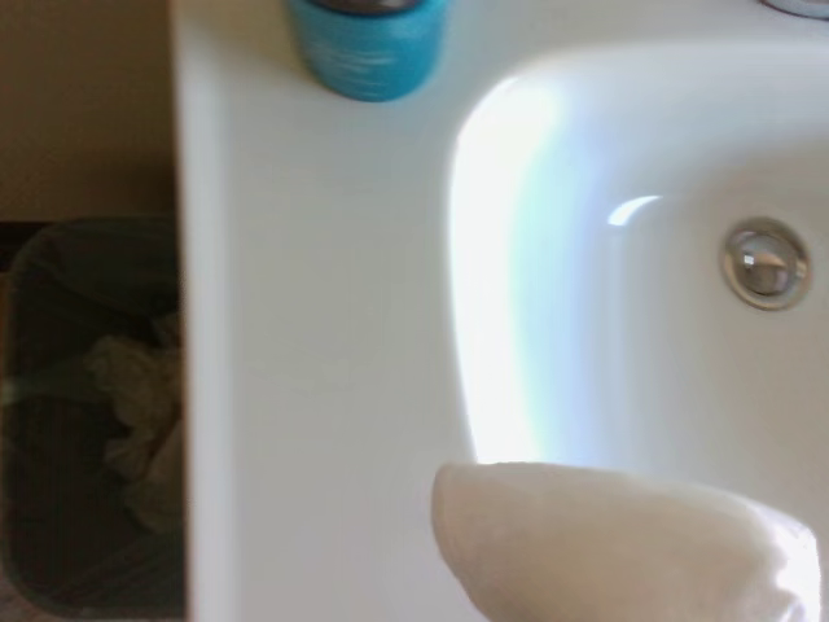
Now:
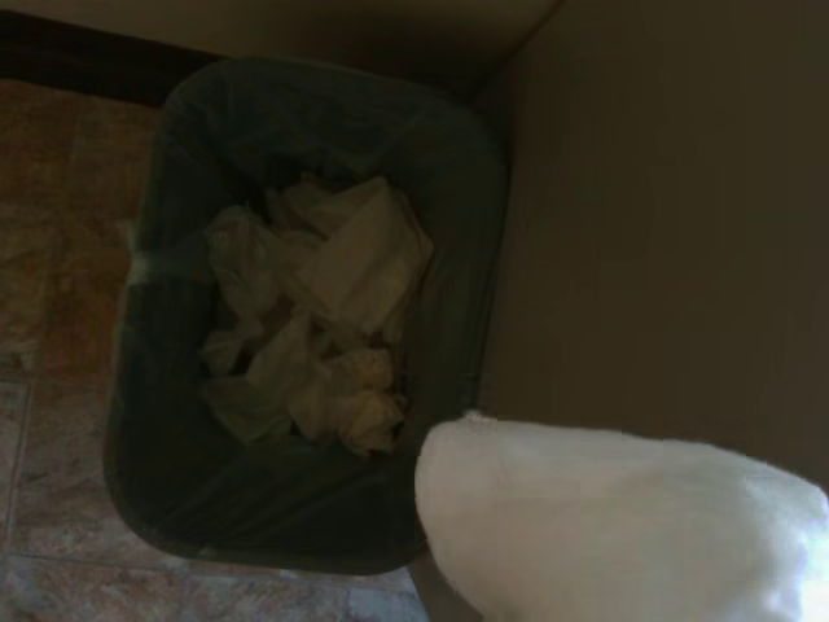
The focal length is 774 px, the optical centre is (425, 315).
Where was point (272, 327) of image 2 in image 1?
[165, 431]
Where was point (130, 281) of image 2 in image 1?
[3, 403]
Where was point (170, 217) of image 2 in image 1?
[33, 350]
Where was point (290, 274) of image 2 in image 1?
[169, 383]
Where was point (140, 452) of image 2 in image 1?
[29, 541]
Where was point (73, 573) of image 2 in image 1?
out of view
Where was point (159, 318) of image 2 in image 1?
[37, 431]
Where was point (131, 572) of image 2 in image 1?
out of view
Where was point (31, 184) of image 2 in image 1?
out of view
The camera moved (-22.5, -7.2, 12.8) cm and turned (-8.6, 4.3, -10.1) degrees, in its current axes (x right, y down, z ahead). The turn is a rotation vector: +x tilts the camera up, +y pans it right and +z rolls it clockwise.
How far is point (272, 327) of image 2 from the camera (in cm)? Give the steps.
Match in image 1: (165, 431)
Lens distortion: small
Without the rotation = (165, 431) rotated by (8.6, -4.3, 10.1) degrees = (94, 263)
Shift in x = 94 − 272 = -178 px
Pixels from centre = 94 − 425 = -331 px
Depth = (focal length × move right − pixels from centre × move ahead) ÷ shift = (774 × (-22.5) − (-331) × 12.8) ÷ (-178) = (-17415 − (-4236.8)) ÷ (-178) = -13178.2 ÷ (-178) = 74.0 cm
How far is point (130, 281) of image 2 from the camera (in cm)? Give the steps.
Match in image 1: (3, 403)
Lens distortion: small
Without the rotation = (3, 403) rotated by (8.6, -4.3, 10.1) degrees = (-75, 204)
Shift in x = -75 − 130 = -205 px
Pixels from centre = -75 − 425 = -500 px
Depth = (focal length × move right − pixels from centre × move ahead) ÷ shift = (774 × (-22.5) − (-500) × 12.8) ÷ (-205) = (-17415 − (-6400)) ÷ (-205) = -11015 ÷ (-205) = 53.7 cm
